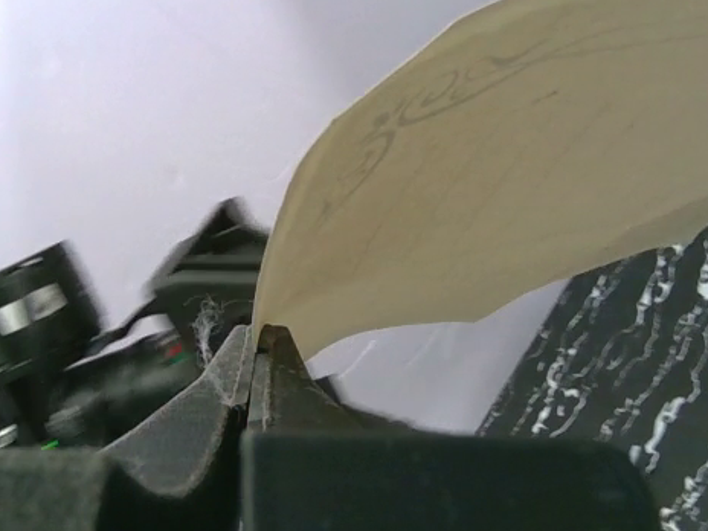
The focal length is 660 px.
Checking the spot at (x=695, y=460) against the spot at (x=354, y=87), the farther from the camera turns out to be the spot at (x=354, y=87).
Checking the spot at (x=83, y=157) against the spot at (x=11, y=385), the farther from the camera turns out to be the spot at (x=83, y=157).
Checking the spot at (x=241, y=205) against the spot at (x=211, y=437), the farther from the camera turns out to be the spot at (x=241, y=205).
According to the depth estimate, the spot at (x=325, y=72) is 70.0 centimeters from the camera.
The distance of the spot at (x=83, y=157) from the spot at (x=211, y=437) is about 60.7 centimeters.
